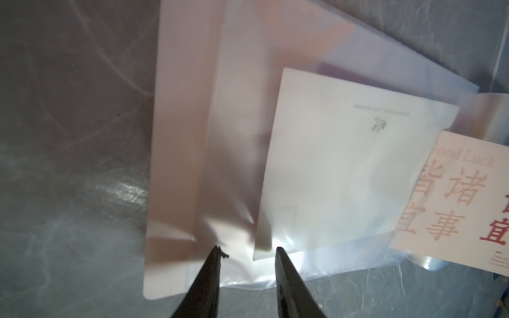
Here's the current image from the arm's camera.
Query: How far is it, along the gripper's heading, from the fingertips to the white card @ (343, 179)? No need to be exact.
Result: The axial distance from the jaws to the white card @ (343, 179) is 3 centimetres.
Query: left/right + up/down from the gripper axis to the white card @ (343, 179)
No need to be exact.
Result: In the gripper frame, pointing the fingers straight at the white card @ (343, 179) calls for a shift of 6 centimetres to the right and 3 centimetres up.
